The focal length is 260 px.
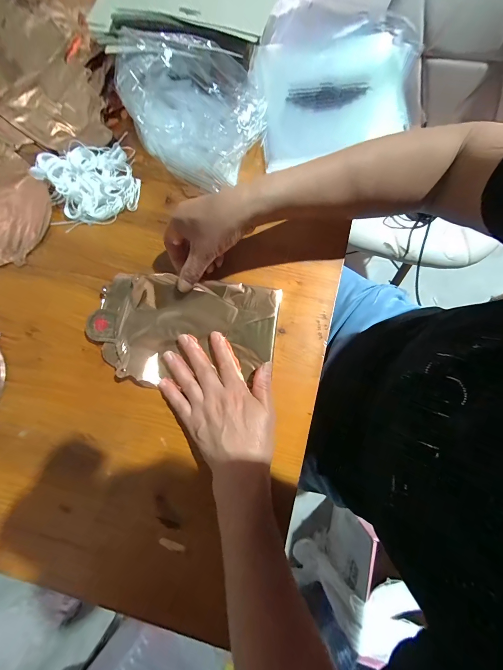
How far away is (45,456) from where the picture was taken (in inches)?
11.61

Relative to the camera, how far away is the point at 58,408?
0.305 metres

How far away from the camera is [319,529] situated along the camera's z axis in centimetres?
89.4

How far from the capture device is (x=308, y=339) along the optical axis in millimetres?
318

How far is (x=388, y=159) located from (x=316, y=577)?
3.627 ft

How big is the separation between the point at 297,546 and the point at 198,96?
1214mm

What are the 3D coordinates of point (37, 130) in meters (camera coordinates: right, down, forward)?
(-0.321, -0.307, 0.388)

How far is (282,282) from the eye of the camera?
33.3cm

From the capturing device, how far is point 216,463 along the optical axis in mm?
253

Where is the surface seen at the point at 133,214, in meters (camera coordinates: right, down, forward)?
(-0.163, -0.166, 0.357)

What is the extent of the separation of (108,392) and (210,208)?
9.39 inches

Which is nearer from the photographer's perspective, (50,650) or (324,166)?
(324,166)

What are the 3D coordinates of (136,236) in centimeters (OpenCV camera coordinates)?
(-15.6, -13.5, 35.2)

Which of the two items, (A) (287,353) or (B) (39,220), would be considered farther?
(B) (39,220)

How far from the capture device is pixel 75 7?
1.404ft

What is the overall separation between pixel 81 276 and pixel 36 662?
29.56 inches

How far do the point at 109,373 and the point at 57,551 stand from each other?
18.6 cm

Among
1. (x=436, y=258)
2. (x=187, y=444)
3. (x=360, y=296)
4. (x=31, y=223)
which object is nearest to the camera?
(x=187, y=444)

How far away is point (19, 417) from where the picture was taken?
304 mm

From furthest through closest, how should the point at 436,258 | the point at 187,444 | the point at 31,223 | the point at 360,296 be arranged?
the point at 436,258, the point at 360,296, the point at 31,223, the point at 187,444

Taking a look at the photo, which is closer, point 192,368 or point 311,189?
point 311,189

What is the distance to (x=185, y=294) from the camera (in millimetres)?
321

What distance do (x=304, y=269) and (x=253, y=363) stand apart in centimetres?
14.0
